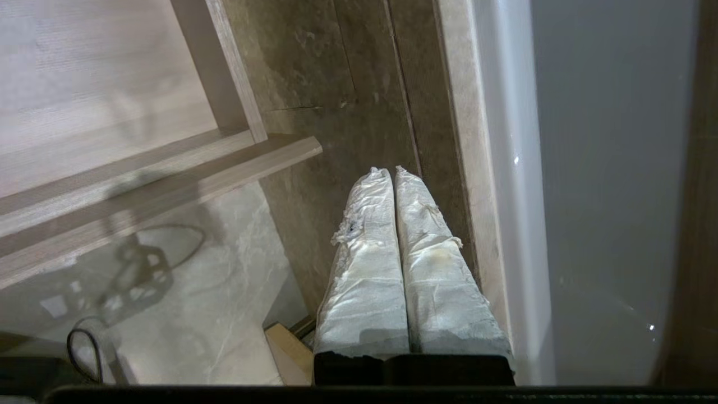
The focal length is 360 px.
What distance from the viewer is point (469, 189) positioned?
0.378 m

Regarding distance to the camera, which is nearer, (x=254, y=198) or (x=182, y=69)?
(x=182, y=69)

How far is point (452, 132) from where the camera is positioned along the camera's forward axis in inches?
14.01

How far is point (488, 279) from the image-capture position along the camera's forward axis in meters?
0.440

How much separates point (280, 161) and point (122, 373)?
67.3 cm

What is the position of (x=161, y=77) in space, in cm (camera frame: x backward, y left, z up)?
(-47.5, 25.8, 16.1)

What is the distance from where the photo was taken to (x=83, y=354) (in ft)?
2.273

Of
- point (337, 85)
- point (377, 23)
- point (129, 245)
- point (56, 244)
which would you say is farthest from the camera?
point (129, 245)

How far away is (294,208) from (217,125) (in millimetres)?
275

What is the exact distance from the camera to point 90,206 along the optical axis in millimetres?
343

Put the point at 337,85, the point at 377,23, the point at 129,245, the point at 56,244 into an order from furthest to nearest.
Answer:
the point at 129,245
the point at 337,85
the point at 377,23
the point at 56,244

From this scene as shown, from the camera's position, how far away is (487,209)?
1.328 feet

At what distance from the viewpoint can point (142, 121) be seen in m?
0.470

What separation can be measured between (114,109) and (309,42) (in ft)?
0.848

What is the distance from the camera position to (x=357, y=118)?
0.468 metres

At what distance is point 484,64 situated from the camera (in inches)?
13.36

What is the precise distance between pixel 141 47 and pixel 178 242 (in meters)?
0.435

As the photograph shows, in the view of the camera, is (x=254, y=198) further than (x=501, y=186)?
Yes

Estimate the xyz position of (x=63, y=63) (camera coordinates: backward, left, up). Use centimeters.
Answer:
(-41.2, 33.5, 15.4)

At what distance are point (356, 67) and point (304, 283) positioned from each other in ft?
2.038

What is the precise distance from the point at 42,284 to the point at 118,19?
0.499 m

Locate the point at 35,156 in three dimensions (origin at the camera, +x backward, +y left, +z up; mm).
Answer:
(-408, 363, 48)

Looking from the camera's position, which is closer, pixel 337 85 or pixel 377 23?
pixel 377 23
